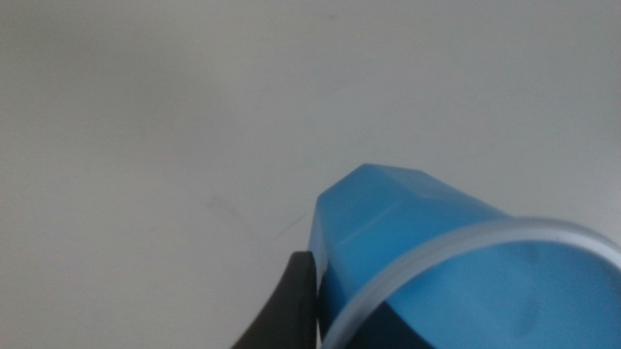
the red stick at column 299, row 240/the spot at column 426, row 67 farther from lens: not found
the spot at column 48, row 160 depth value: 21.6 centimetres
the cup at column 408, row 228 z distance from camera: 18.5 centimetres
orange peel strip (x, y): not in view
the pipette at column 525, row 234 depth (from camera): pipette not found
